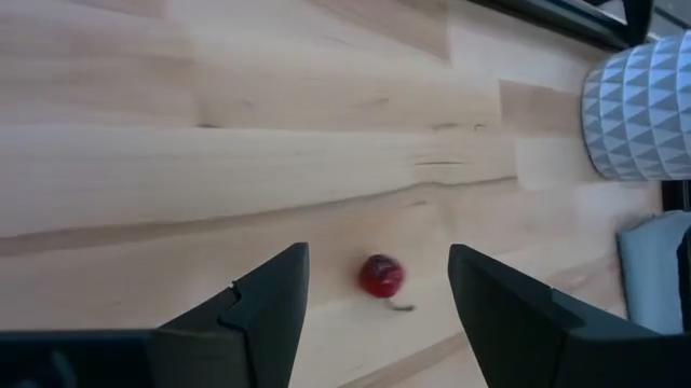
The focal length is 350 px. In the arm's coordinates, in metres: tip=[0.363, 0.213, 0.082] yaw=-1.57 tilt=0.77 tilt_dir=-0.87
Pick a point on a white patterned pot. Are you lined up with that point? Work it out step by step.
White patterned pot: at (637, 108)
Going straight down, the gripper lands at: (282, 251)
Error right in the picture ≈ 0.294 m
Error up in the picture ≈ 0.117 m
Picture right, in the arm's axes = (cos(yaw), sin(yaw)) = (cos(-1.57), sin(-1.57)) = (0.001, -1.000)
Picture up, in the arm's axes = (-sin(yaw), cos(yaw)) = (1.000, 0.001)
Move = error right * picture right + error up * picture up = 0.294 * (0.001, -1.000) + 0.117 * (1.000, 0.001) = (0.117, -0.294) m
New position = tip + move = (0.363, 0.213) + (0.117, -0.294) = (0.480, -0.081) m
Distance to move = sqrt(0.117^2 + (-0.294)^2) = 0.316 m
Lined up (within 0.02 m)? 0.316 >= 0.02, so no
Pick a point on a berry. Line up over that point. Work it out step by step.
Berry: at (380, 276)
Going straight down, the gripper lands at: (282, 251)
Error right in the picture ≈ 0.047 m
Error up in the picture ≈ -0.013 m
Picture right, in the arm's axes = (cos(yaw), sin(yaw)) = (cos(-1.57), sin(-1.57)) = (0.001, -1.000)
Picture up, in the arm's axes = (-sin(yaw), cos(yaw)) = (1.000, 0.001)
Move = error right * picture right + error up * picture up = 0.047 * (0.001, -1.000) + (-0.013) * (1.000, 0.001) = (-0.013, -0.047) m
New position = tip + move = (0.363, 0.213) + (-0.013, -0.047) = (0.350, 0.166) m
Distance to move = sqrt((-0.013)^2 + (-0.047)^2) = 0.049 m
Lined up before the move (within 0.02 m)? 0.049 >= 0.02, so no
